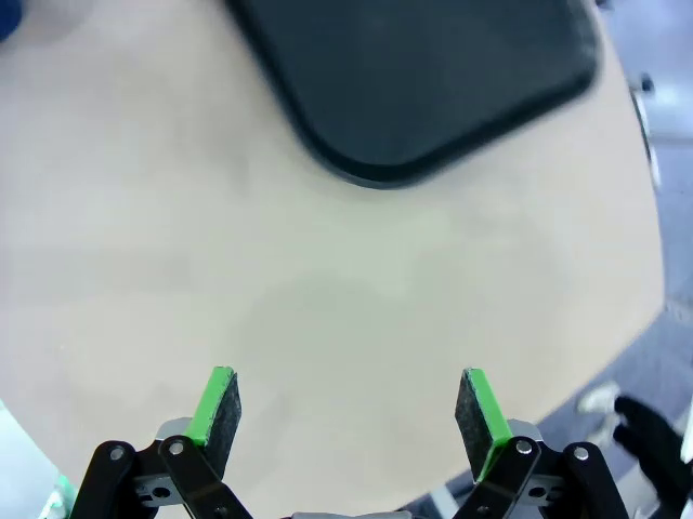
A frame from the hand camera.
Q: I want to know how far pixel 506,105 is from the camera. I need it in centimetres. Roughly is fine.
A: 24 cm
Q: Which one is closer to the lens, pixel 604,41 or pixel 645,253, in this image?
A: Pixel 604,41
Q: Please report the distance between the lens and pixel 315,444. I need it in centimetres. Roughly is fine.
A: 28 cm
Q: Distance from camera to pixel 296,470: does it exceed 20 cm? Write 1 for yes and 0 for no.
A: 1
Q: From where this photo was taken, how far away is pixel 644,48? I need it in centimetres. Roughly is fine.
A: 123 cm
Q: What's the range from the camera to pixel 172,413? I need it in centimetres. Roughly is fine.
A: 25 cm
